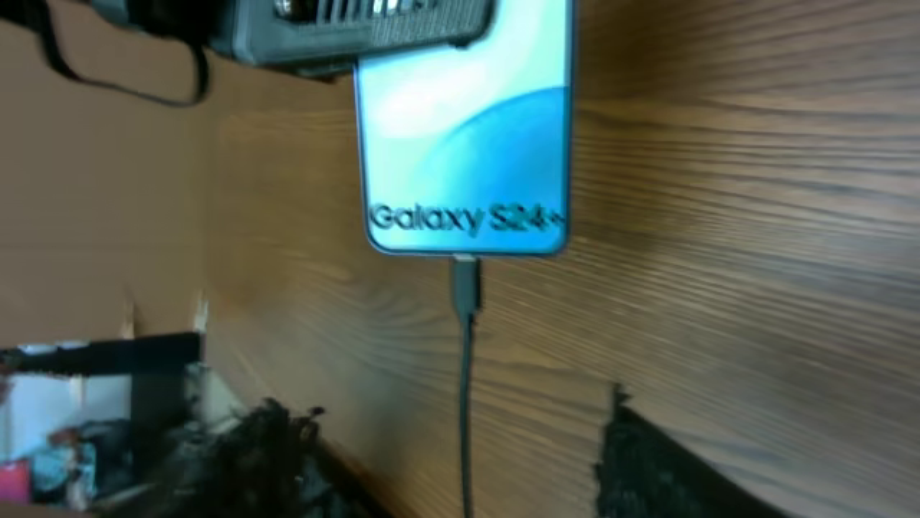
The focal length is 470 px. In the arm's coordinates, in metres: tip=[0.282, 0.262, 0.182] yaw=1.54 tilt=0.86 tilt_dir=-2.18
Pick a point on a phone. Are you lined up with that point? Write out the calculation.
Phone: pixel (465, 108)
Spot straight below the gripper: (724, 329)
Error right in the image ≈ -0.042 m
Error up in the image ≈ 0.085 m
Image right, in the arm's axes = (cos(yaw), sin(yaw)) = (cos(1.54), sin(1.54)) = (0.031, 1.000)
Image up, in the arm's axes = (-sin(yaw), cos(yaw)) = (-1.000, 0.031)
Move = error right × image right + error up × image up = -0.042 × (0.031, 1.000) + 0.085 × (-1.000, 0.031) = (-0.086, -0.039) m
New position = tip + move = (0.282, 0.262) + (-0.086, -0.039) = (0.196, 0.223) m
Distance to move = √((-0.086)² + (-0.039)²) = 0.094 m
Lined up (within 0.02 m)? 0.094 ≥ 0.02, so no
